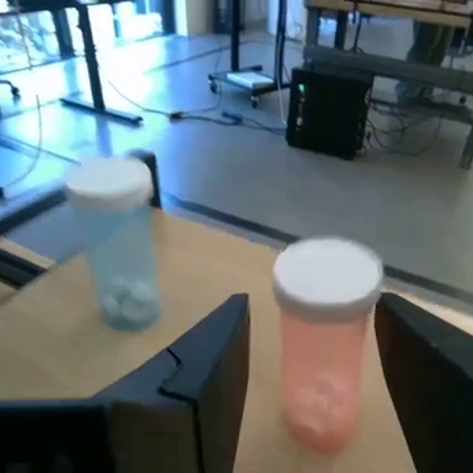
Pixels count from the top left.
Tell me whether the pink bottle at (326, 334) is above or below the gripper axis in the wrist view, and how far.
0.001 metres down
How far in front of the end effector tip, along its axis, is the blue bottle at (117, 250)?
0.039 metres
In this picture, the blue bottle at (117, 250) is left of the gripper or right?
left
